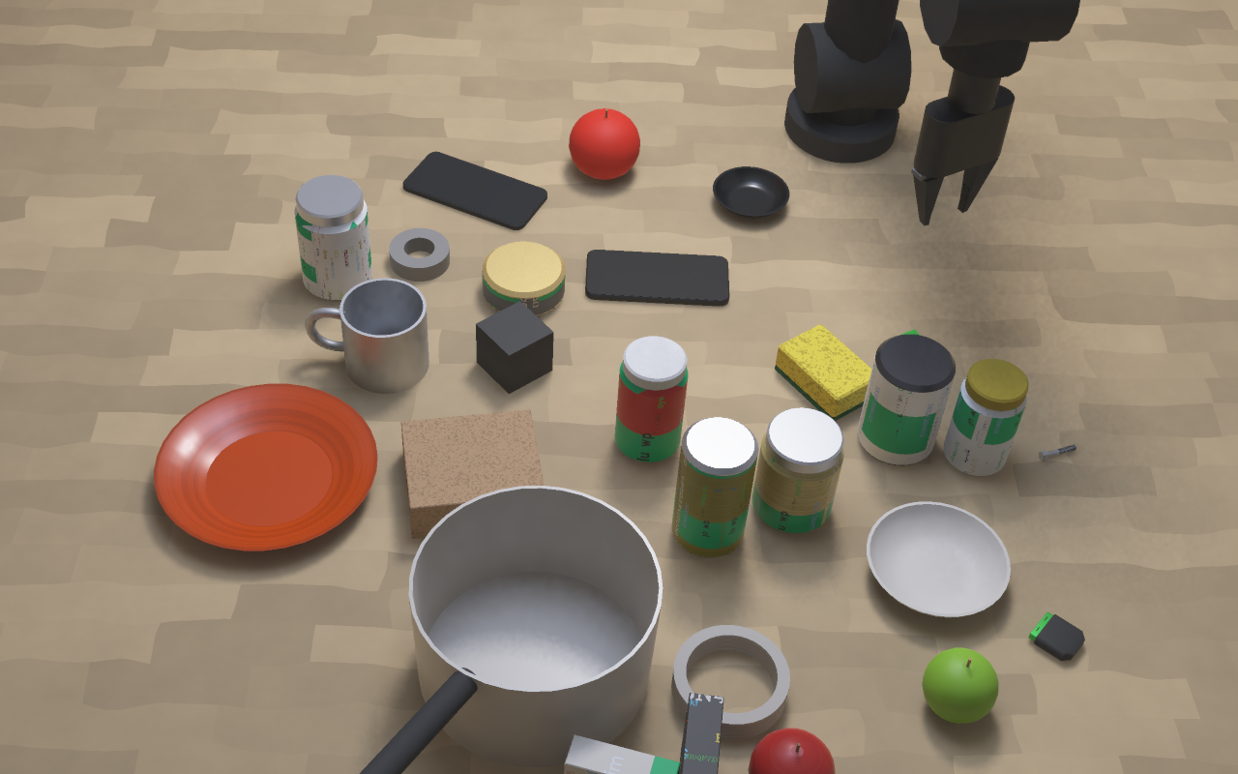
the bowl at (938, 559) observed depth (metres) ... 1.43
estimated 3D distance, the bowl at (938, 559) to the jar at (986, 417) (metres) ... 0.14
the point at (350, 220) z distance from camera (metres) ... 1.55
the point at (350, 220) → the can at (523, 277) length (metres) ... 0.18
depth order the point at (177, 224) vs the jar at (986, 417) - farther ... point at (177, 224)
3D dist the point at (423, 687) to the point at (41, 449) (metres) ... 0.46
